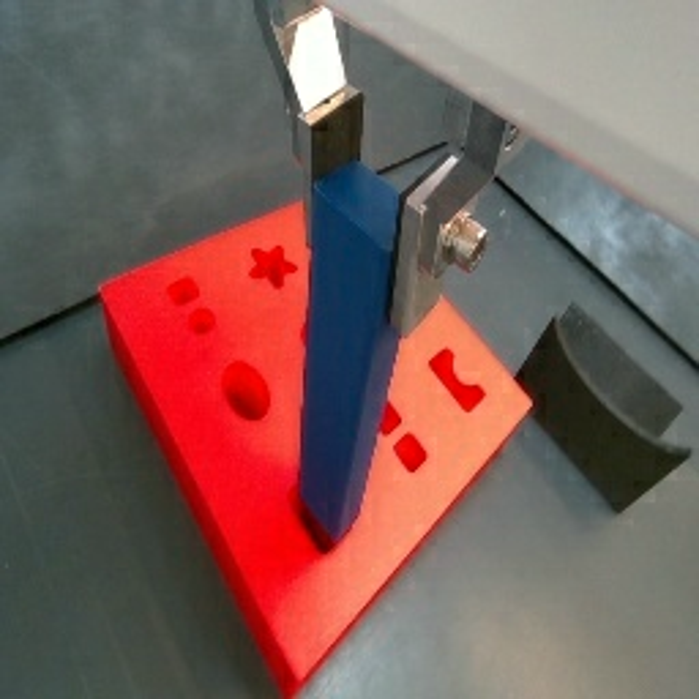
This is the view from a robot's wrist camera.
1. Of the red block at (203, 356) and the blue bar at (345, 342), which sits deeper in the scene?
the red block
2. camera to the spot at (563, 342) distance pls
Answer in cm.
35.2 centimetres
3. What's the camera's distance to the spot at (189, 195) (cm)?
38.1 centimetres
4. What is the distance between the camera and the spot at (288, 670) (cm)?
21.2 centimetres
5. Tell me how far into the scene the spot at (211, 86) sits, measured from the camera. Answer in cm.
38.6 centimetres
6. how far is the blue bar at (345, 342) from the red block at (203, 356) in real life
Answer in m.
0.157 metres
